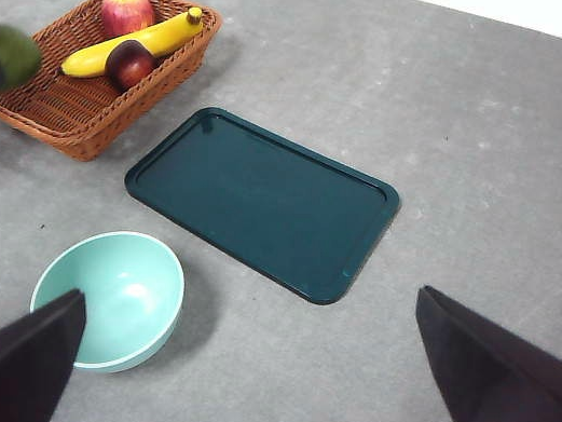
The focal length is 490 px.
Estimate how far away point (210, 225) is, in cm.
49.6
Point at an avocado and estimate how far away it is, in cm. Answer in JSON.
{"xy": [16, 52], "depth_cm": 46.1}
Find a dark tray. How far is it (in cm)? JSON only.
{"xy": [301, 217], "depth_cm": 49.9}
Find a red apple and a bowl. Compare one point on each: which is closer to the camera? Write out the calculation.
Red apple: at (126, 9), depth ~ 66.3 cm
Bowl: at (128, 274), depth ~ 44.4 cm
Depths: 44.4 < 66.3
Answer: bowl
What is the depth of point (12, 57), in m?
0.46
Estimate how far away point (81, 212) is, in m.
0.52
